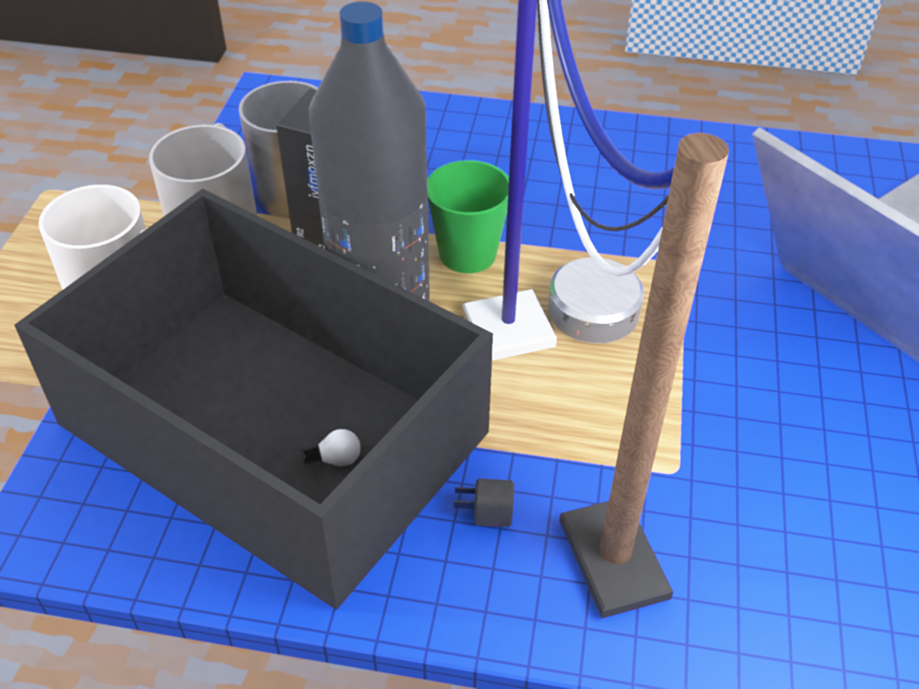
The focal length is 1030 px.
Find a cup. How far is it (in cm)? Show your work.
Position in the image: (464, 230)
Opposite edges: (467, 160), (467, 272)
Size in the image = 272 − 160 = 112 px
Actual size ≈ 10.6 cm
Depth = focal length × actual size ÷ size in the image = 1030 × 10.6 ÷ 112 = 97.5 cm
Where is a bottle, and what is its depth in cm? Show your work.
Position in the image: (372, 155)
Opposite edges: (313, 152), (426, 150)
Size in the image = √((426 − 313)² + (152 − 150)²) = 113 px
Actual size ≈ 8.5 cm
Depth = focal length × actual size ÷ size in the image = 1030 × 8.5 ÷ 113 = 77.5 cm
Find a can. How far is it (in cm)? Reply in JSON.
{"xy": [594, 302], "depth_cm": 92.0}
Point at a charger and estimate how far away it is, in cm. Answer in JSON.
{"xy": [490, 501], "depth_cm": 77.5}
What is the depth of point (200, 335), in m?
0.932
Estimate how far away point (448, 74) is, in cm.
284.0
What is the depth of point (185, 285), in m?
0.916
